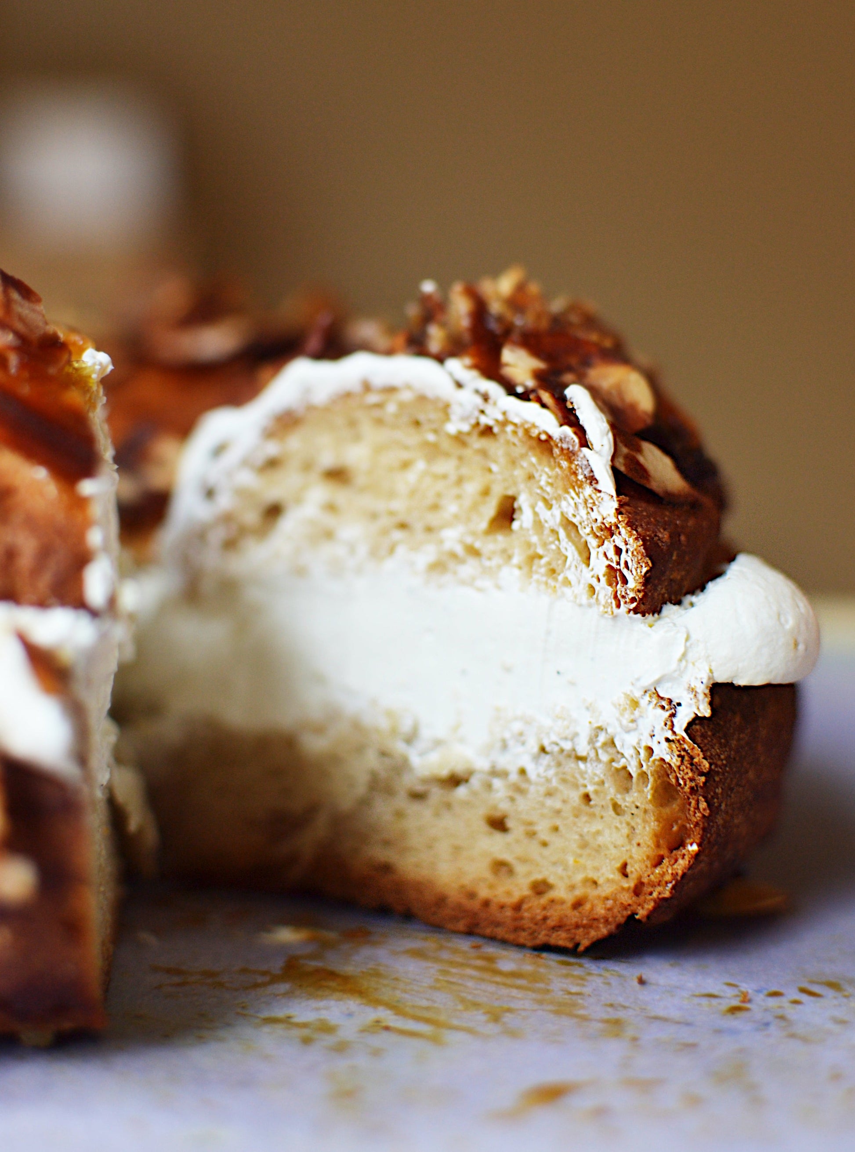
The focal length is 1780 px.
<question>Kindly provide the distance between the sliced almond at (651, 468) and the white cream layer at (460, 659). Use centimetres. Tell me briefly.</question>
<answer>About 3.8 centimeters, straight-line.</answer>
